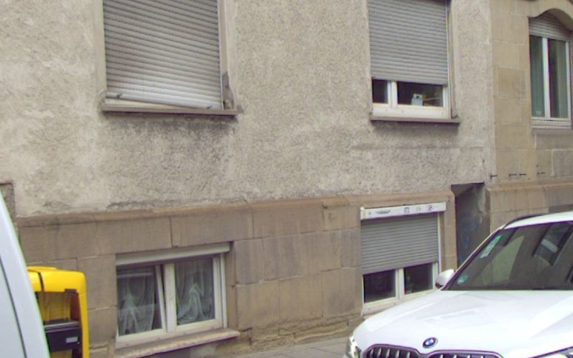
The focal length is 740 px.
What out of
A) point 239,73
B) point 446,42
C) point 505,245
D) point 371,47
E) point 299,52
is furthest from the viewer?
point 446,42

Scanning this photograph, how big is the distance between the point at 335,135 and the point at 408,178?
1473 mm

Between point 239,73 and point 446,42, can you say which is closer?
point 239,73

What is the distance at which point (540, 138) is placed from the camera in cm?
1239

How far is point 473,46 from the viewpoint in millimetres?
11120

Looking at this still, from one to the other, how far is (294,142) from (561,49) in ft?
25.2

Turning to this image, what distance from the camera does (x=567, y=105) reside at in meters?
13.9

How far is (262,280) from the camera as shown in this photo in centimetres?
798

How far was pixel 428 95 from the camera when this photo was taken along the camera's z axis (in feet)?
35.1

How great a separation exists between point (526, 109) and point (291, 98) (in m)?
5.24

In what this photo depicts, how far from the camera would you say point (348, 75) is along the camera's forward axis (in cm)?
917

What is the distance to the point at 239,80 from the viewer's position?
26.2ft

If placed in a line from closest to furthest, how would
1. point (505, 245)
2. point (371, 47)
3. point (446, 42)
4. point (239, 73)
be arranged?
point (505, 245)
point (239, 73)
point (371, 47)
point (446, 42)

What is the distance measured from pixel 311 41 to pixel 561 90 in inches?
279

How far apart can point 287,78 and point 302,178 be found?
1121 millimetres

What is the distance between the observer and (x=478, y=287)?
4854mm

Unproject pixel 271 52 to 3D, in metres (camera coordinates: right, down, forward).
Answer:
(-0.16, -1.36, 8.32)

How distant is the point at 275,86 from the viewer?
8347mm

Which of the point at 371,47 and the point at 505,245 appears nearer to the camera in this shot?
the point at 505,245

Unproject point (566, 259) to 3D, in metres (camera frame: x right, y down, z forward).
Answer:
(2.27, 0.63, 6.17)

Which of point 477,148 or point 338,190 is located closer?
point 338,190

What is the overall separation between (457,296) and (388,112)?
17.3 ft

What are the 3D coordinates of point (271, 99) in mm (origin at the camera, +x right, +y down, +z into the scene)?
(-164, -851, 8291)
